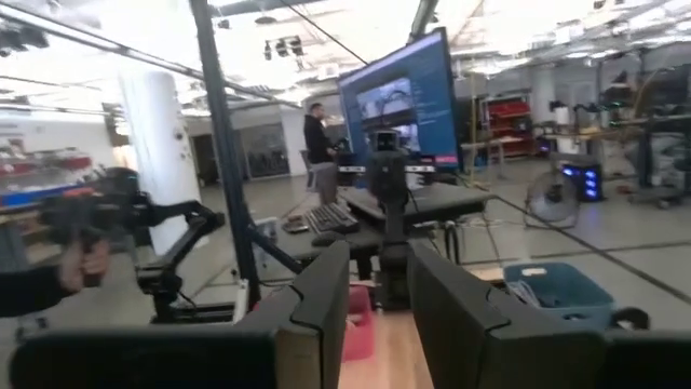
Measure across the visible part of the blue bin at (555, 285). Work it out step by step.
True span ≈ 21.9 cm
Edge pixels: (523, 264), (609, 324)
Span in the image = √((609 - 523)² + (324 - 264)²) = 105 px
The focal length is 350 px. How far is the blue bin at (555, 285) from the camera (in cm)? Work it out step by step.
Distance from the camera = focal length × true span / span in the image = 350 × 21.9 / 105 = 73.0 cm
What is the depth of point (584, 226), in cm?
387.7
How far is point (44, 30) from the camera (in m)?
2.725
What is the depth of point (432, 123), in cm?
109.5
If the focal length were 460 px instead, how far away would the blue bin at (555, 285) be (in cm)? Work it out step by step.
Distance from the camera = focal length × true span / span in the image = 460 × 21.9 / 105 = 95.9 cm
